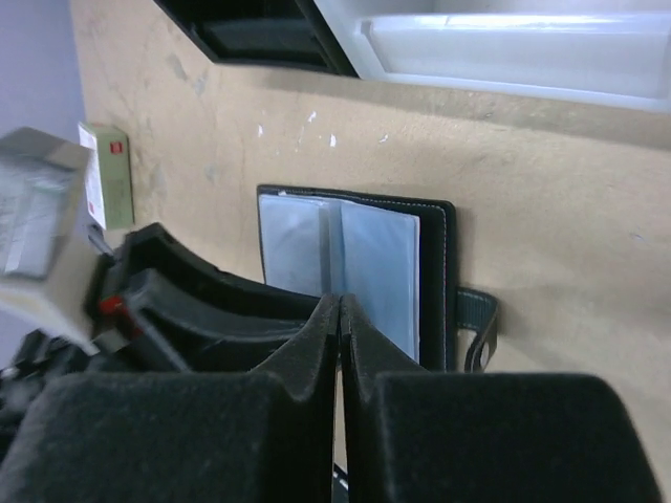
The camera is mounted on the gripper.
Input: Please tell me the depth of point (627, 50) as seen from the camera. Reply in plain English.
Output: Point (627, 50) lies at roughly 9.7 centimetres from the camera.
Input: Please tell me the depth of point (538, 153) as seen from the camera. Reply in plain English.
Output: Point (538, 153) lies at roughly 15.6 centimetres from the camera.
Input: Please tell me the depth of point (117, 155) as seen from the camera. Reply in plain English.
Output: Point (117, 155) lies at roughly 45.4 centimetres from the camera.
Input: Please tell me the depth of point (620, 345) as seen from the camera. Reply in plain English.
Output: Point (620, 345) lies at roughly 15.1 centimetres from the camera.
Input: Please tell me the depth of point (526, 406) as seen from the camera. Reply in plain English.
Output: Point (526, 406) lies at roughly 3.3 centimetres from the camera.
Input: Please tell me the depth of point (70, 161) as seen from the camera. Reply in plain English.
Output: Point (70, 161) lies at roughly 13.3 centimetres from the camera.
